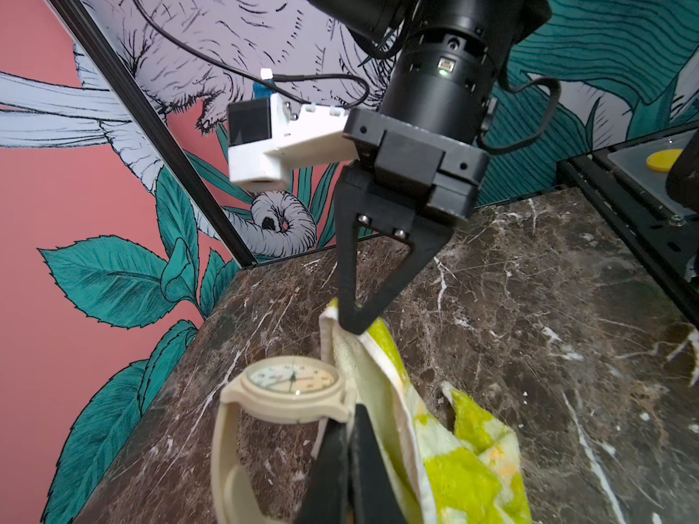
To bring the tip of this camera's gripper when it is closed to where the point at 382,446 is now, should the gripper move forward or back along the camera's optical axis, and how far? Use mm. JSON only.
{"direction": "forward", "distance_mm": 73}

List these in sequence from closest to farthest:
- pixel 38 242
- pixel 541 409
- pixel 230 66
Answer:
1. pixel 541 409
2. pixel 38 242
3. pixel 230 66

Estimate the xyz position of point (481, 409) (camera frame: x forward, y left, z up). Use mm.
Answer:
(280, -124, -130)

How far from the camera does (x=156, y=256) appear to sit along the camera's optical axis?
0.597 meters

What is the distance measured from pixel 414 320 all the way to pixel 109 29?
0.729 metres

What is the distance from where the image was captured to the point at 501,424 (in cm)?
26.4

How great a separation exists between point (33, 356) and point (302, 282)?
40.0 cm

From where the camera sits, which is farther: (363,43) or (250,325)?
(250,325)

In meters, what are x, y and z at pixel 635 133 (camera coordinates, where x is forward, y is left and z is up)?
(0.482, -0.475, 0.200)

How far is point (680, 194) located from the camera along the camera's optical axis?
0.237m

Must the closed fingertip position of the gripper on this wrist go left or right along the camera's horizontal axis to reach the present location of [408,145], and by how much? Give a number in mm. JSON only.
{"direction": "right", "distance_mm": 24}

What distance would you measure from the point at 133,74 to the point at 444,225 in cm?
72.3

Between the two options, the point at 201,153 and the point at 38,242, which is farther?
the point at 201,153

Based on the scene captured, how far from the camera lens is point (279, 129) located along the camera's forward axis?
15.7 cm

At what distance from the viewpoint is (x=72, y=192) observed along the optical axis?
1.601 feet

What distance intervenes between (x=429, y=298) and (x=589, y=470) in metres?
0.230

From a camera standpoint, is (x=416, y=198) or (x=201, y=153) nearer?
(x=416, y=198)

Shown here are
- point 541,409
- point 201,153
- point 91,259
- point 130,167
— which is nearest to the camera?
point 541,409

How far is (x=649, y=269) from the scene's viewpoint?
0.324 meters

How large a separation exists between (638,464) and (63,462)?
2.188 ft

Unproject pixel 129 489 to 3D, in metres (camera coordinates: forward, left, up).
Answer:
(0.393, 0.288, -0.279)

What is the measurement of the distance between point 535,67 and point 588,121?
0.128 m

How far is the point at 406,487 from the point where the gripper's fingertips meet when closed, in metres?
0.098

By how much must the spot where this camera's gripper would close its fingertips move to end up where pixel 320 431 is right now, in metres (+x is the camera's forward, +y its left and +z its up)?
(0.144, 0.023, -0.080)

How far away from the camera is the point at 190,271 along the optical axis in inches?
26.06

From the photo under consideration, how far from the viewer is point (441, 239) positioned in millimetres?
141

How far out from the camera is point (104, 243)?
0.519 m
